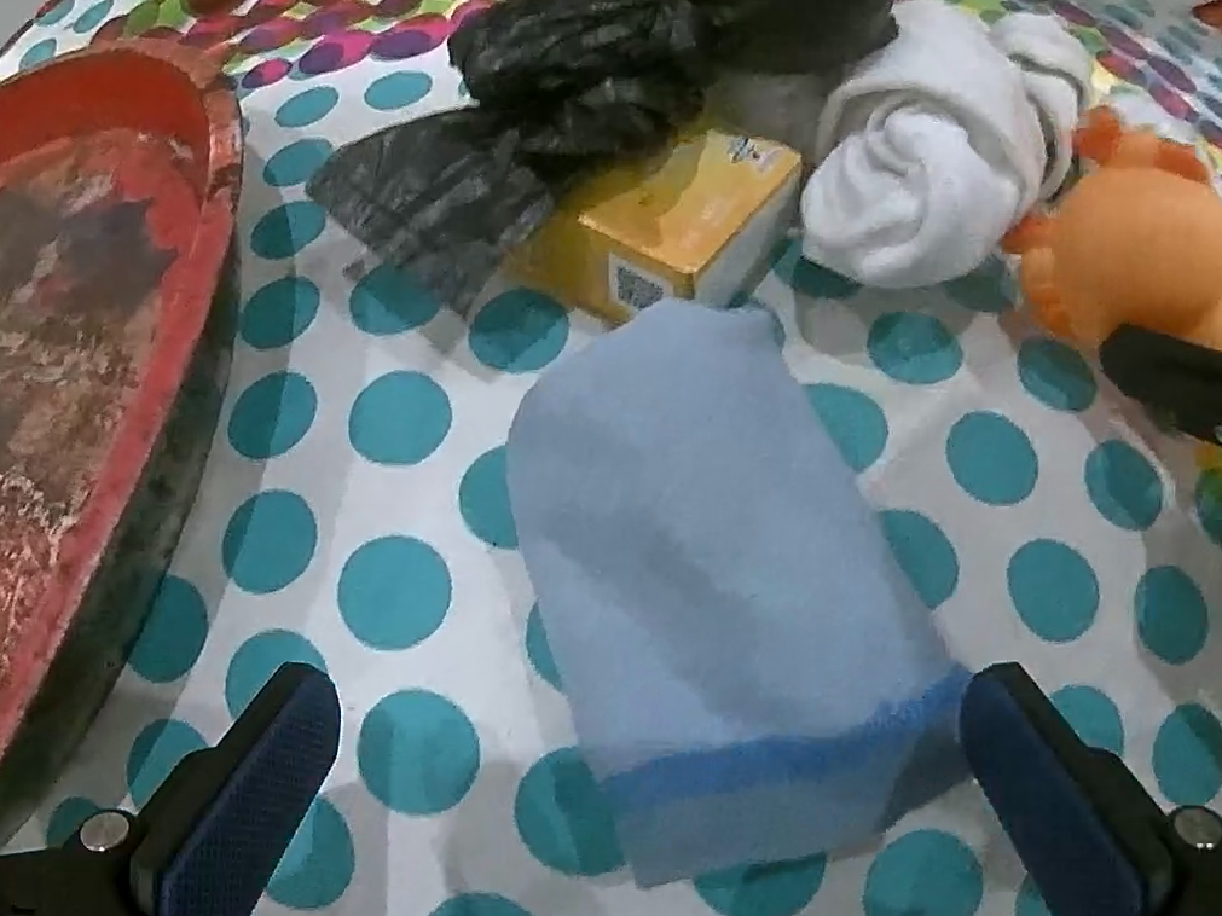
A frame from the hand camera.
Could you tell me the width of the blue cloth at column 716, row 579? Answer in cm.
Answer: Looks like 6.0 centimetres.
